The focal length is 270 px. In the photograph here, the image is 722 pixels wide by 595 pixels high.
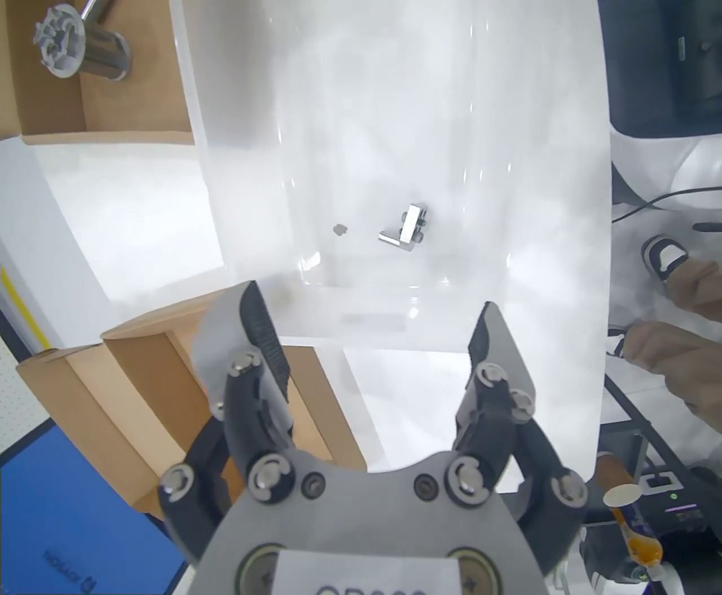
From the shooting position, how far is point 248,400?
0.08 meters

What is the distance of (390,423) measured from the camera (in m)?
0.38

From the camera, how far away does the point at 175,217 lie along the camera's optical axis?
0.29 metres

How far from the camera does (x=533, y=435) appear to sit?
7.8cm

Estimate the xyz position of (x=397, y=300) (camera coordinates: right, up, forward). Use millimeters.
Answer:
(43, 0, 283)

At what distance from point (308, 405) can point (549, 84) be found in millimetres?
383

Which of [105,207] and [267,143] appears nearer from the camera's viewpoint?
[267,143]

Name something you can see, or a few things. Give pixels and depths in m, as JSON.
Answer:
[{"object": "small metal bracket", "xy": [406, 229], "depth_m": 0.249}]

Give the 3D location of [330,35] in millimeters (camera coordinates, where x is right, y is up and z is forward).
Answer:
(-21, 214, 206)

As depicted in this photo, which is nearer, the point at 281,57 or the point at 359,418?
the point at 281,57

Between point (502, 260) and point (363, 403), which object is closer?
point (502, 260)

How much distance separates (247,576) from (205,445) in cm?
4.2

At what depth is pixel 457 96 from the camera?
20.9cm

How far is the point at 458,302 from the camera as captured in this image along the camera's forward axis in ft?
0.91

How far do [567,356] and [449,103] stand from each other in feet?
0.89

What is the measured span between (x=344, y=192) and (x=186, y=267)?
0.21 metres

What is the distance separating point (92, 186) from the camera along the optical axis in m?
0.29

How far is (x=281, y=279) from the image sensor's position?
284 mm
